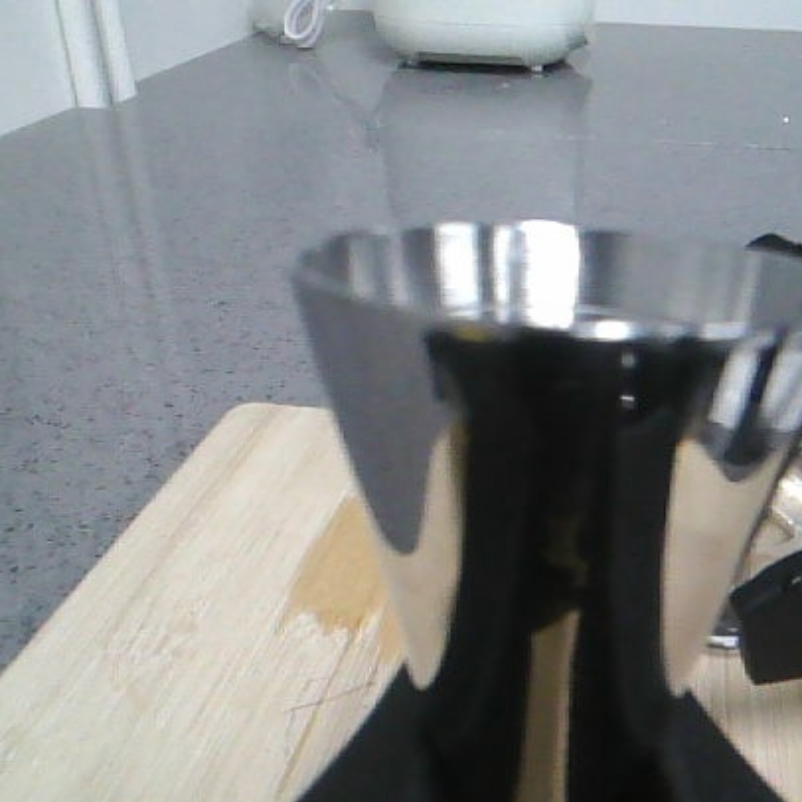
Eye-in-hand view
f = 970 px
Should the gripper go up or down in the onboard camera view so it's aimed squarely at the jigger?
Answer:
Shift up.
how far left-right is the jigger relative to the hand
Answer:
Should be 2mm to the right.
